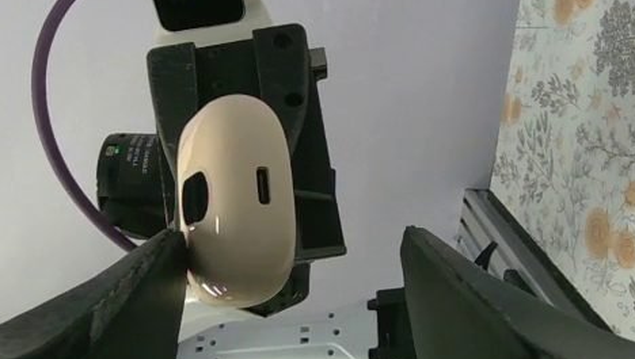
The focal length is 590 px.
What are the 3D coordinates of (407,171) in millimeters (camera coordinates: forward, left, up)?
(808, -123, 11)

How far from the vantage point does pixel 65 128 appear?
78.3 centimetres

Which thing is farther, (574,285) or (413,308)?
(574,285)

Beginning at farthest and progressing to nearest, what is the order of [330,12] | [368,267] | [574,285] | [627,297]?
[368,267]
[330,12]
[574,285]
[627,297]

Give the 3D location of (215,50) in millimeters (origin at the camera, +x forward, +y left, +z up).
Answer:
(259, 46, 57)

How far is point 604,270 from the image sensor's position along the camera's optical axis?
446mm

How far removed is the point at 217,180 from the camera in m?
0.147

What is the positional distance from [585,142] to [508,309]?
43.9 centimetres

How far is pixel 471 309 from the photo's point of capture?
0.092 metres

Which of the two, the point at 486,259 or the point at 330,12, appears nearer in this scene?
the point at 486,259

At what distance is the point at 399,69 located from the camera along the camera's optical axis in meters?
0.761

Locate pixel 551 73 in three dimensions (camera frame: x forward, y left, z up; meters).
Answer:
(0.555, -0.220, 0.100)

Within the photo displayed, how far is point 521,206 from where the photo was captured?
615 mm

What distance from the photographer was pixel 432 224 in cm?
83.5

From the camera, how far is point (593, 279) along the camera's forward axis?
46.0cm

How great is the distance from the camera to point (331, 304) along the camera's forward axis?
0.877 meters

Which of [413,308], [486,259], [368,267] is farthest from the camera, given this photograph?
[368,267]

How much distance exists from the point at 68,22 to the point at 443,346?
75.0 cm

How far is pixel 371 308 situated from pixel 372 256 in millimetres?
331

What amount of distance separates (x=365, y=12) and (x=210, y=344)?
1.444ft

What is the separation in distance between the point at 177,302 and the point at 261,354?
0.423 meters

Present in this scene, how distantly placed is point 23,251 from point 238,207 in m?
0.817

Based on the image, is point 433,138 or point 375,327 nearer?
point 375,327
